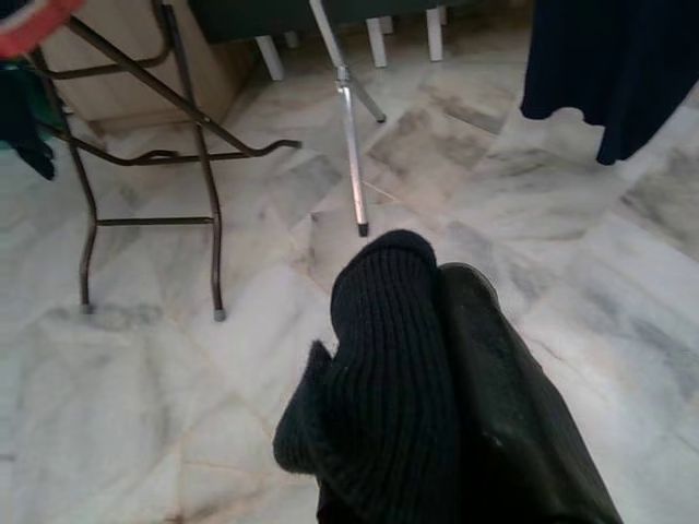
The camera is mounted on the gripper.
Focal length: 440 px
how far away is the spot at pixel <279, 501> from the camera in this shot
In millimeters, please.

756

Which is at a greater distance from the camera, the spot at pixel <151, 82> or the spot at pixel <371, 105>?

spot at pixel <371, 105>

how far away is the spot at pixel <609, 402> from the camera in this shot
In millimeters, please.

725

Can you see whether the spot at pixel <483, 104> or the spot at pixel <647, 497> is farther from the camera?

spot at pixel <483, 104>

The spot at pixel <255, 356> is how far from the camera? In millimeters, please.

929

